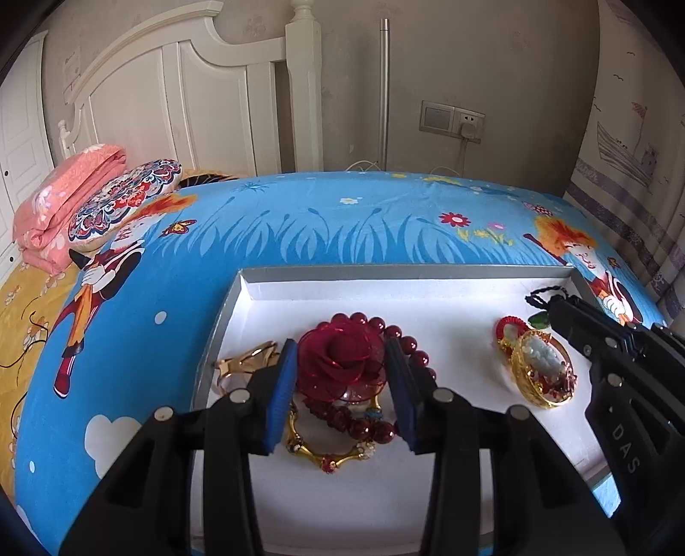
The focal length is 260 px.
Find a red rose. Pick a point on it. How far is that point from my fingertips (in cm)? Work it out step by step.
Where the fingertips would meet: at (341, 350), depth ≈ 13.1 cm
Red rose: at (341, 354), depth ≈ 11.9 cm
Ahead = object depth − fingertip depth = 11.9 − 13.1 = -1.2 cm
Right of the fingertips ≈ 0.0 cm
Down from the fingertips ≈ -0.1 cm
Straight-line distance = √(ahead² + right² + down²) = √((-1.2)² + 0.0² + (-0.1)²) = 1.2 cm
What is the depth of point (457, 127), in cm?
57.0
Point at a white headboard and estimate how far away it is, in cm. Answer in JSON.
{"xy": [167, 91], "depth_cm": 54.5}
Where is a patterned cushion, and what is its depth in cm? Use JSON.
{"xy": [124, 193], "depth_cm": 42.5}
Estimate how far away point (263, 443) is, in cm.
6.5
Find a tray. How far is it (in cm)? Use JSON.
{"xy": [443, 323], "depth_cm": 17.2}
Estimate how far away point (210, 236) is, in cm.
26.0
